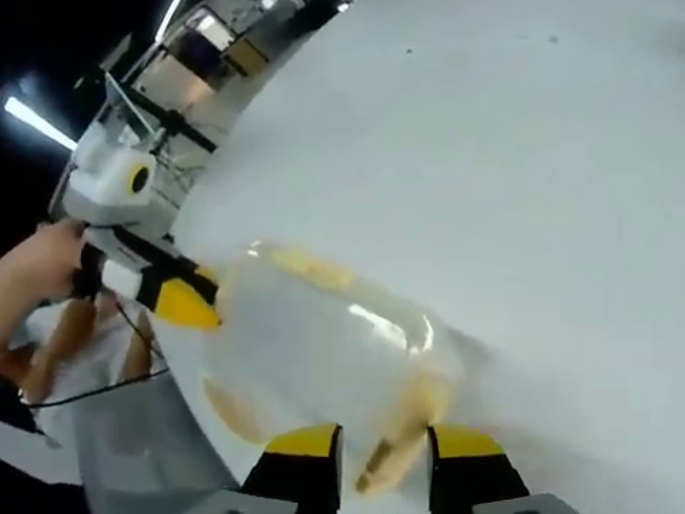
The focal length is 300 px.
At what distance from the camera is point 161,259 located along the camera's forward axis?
241 mm

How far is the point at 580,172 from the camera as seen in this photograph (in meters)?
0.168

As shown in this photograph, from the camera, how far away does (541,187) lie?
0.184 metres

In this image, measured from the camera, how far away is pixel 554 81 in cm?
21.1

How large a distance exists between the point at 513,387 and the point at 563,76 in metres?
0.303

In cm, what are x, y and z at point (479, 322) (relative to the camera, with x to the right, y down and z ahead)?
(8.7, 4.2, 17.6)

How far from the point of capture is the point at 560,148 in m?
0.185

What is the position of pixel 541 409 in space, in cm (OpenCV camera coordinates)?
(11.3, 8.7, 13.0)

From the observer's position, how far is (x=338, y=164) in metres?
0.335

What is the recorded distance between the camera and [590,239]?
0.149 meters

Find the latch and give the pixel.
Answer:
(400, 457)

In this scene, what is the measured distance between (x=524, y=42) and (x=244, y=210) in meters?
0.451

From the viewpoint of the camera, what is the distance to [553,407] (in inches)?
4.95

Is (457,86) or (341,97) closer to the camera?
(457,86)

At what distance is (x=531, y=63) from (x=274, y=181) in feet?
1.190

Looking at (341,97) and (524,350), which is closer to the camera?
(524,350)

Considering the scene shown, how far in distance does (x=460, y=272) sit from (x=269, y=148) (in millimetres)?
393

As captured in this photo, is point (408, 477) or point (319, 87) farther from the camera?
point (319, 87)
